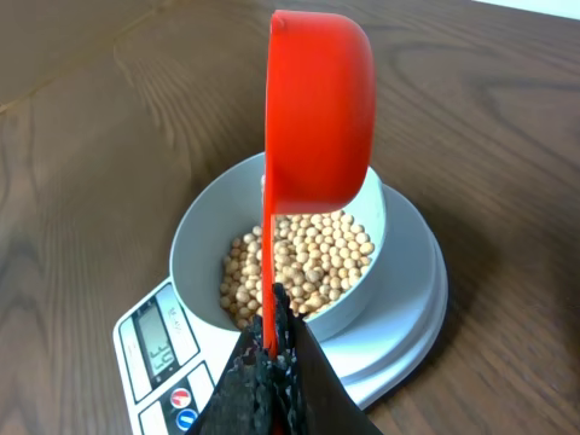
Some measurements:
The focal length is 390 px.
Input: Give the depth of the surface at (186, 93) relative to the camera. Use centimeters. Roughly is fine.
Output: It's 52 centimeters away.
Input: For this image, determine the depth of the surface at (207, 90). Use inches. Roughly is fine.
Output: Its depth is about 20 inches.
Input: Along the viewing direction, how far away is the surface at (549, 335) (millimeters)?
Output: It's 209 millimeters away.
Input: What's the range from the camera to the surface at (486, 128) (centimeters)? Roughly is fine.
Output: That's 31 centimeters.
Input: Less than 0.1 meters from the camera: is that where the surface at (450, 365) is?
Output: No.
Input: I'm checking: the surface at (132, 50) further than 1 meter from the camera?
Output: No.
